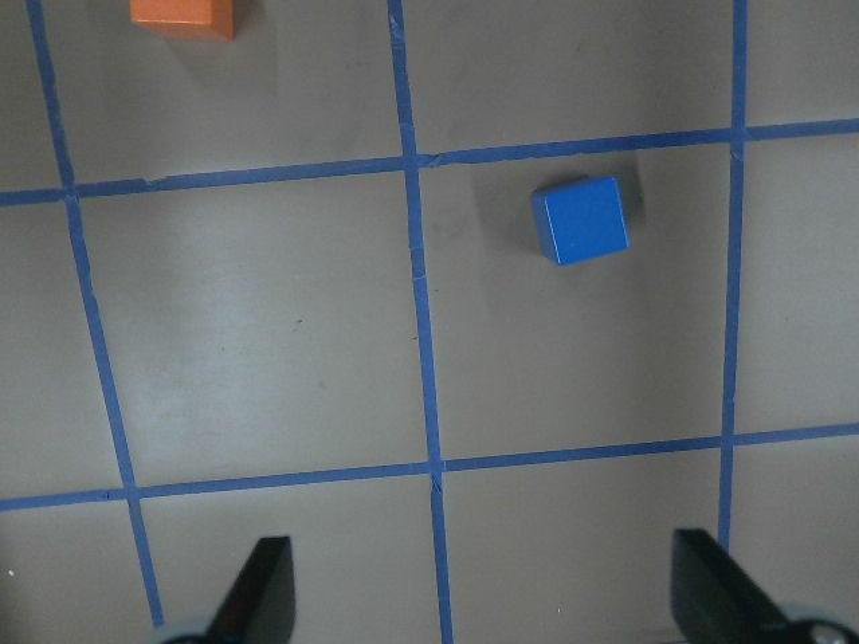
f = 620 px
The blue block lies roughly 0.29 meters from the fingertips.
